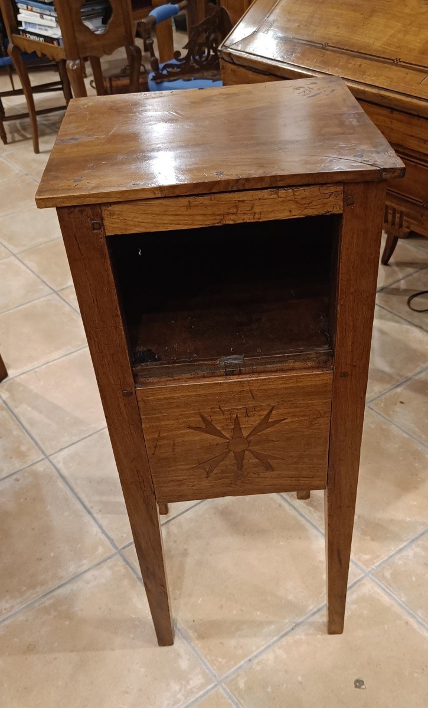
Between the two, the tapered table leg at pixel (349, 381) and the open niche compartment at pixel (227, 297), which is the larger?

the tapered table leg

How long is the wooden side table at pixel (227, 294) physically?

approx. 0.78 m

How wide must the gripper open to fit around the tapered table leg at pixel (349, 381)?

approx. 0.04 m

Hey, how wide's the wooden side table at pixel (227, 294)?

approx. 0.41 m

